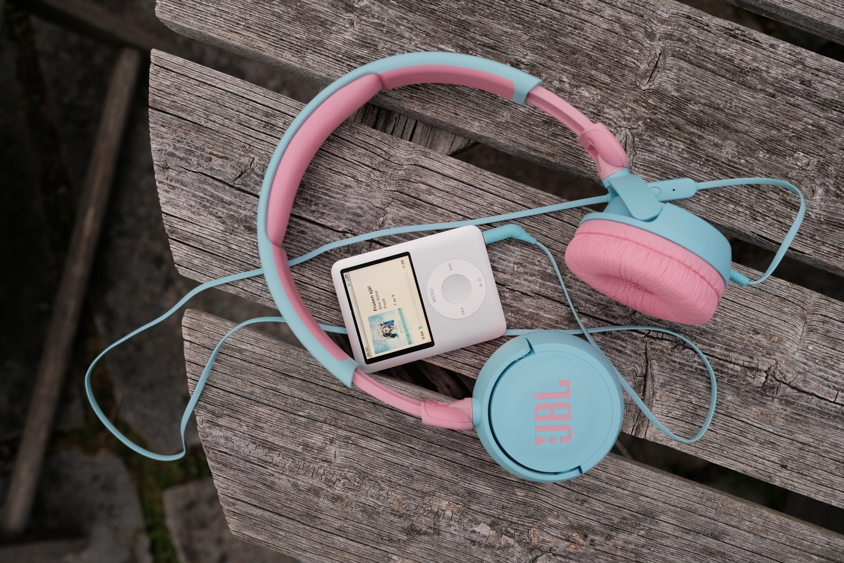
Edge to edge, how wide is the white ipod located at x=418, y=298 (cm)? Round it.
about 5 cm
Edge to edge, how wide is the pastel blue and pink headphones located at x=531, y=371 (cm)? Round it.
about 15 cm
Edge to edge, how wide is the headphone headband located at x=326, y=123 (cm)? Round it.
about 14 cm
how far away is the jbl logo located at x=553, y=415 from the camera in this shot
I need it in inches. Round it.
about 11 in
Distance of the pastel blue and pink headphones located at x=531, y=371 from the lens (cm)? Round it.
about 28 cm
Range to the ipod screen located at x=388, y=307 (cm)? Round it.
about 31 cm
